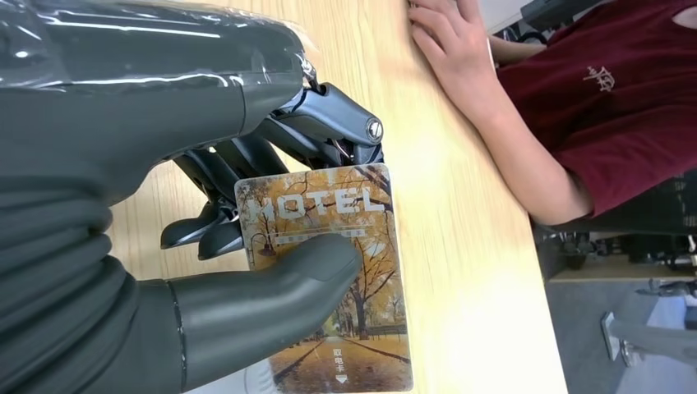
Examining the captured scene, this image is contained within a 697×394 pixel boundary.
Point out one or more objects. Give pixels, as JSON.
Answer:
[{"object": "card", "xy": [376, 289]}]

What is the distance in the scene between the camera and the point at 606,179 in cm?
46.3

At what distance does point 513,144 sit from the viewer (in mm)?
442
